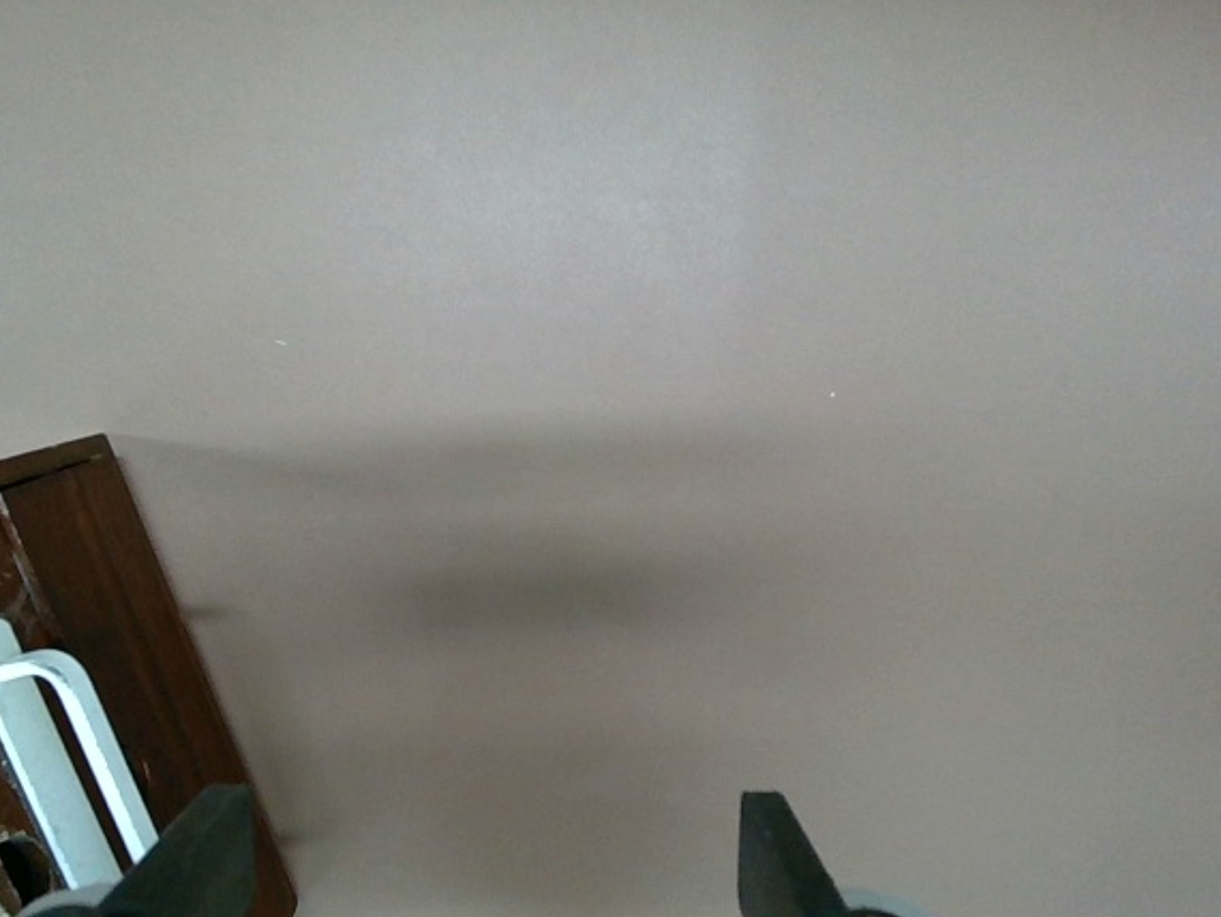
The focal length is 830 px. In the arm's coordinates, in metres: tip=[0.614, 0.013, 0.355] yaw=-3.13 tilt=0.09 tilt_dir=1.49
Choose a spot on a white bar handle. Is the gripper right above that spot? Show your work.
White bar handle: at (63, 765)
Spot straight below the gripper: (531, 437)
Gap right in the image ≈ -0.217 m
Gap up in the image ≈ -0.124 m
Image right, in the arm's axes = (cos(yaw), sin(yaw)) = (cos(-3.13), sin(-3.13)) = (-1.000, -0.012)
Image up, in the arm's axes = (-sin(yaw), cos(yaw)) = (0.012, -1.000)
Move = gap right · image right + gap up · image up = -0.217 · (-1.000, -0.012) + (-0.124) · (0.012, -1.000) = (0.216, 0.127) m
Goal = tip + move = (0.614, 0.013) + (0.216, 0.127) = (0.830, 0.140) m
Distance to move = √(0.216² + 0.127²) = 0.251 m
Lined up (within 0.02 m)? 0.251 ≥ 0.02, so no
